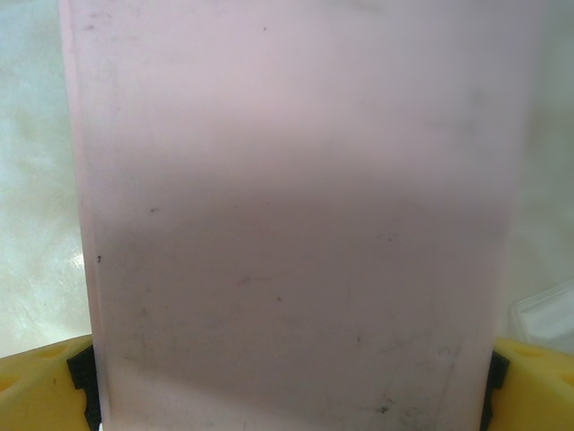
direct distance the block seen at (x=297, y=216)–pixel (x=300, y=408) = 4.2 cm
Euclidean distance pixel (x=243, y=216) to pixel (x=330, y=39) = 3.5 cm
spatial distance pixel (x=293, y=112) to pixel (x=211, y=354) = 5.1 cm
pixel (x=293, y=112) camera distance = 6.4 cm
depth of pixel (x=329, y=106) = 6.4 cm
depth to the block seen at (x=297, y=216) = 6.7 cm
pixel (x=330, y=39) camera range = 6.2 cm
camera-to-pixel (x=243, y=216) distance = 6.8 cm
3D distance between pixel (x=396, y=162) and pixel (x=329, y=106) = 1.6 cm
